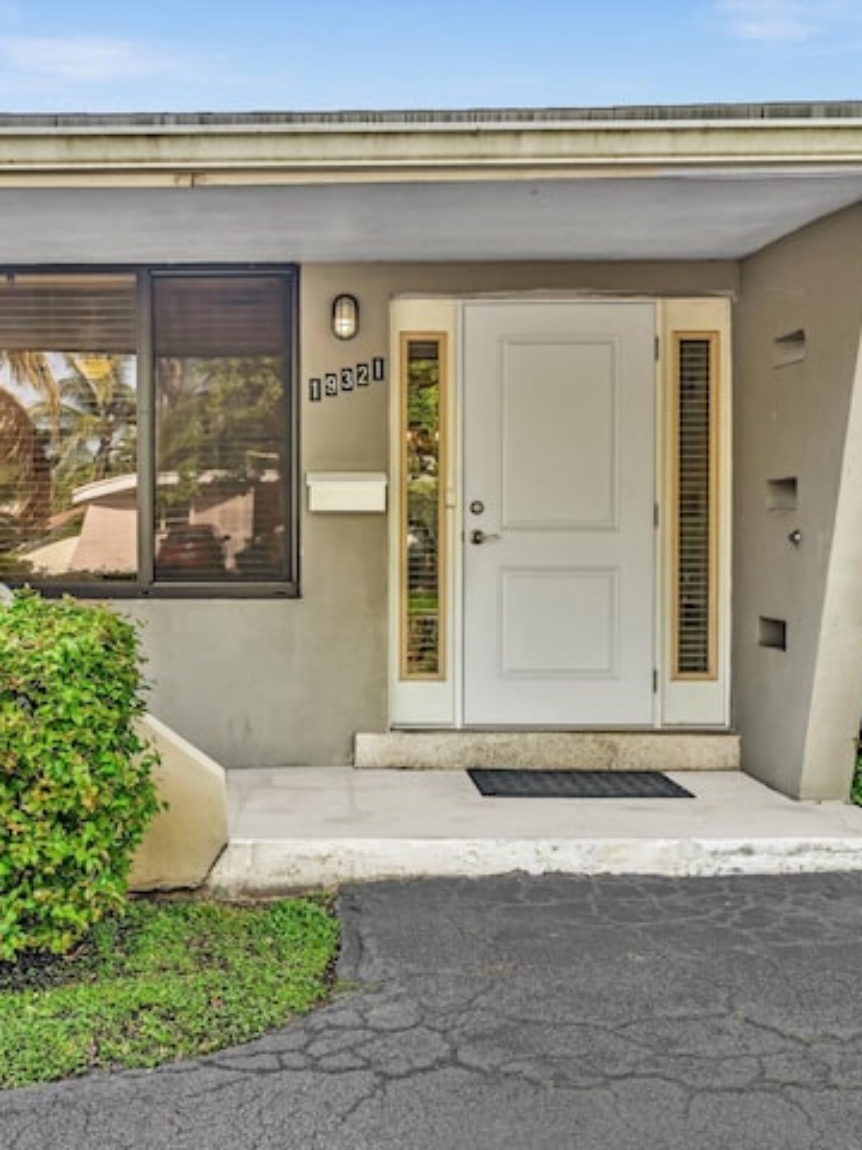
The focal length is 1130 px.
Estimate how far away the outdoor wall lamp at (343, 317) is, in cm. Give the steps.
Endpoints: (344, 293), (344, 341)
Real size ≈ 22.9 cm
Size in the image = 341 - 293 = 48 px
Depth = focal length · real size / size in the image = 1130 · 22.9 / 48 = 539.1 cm
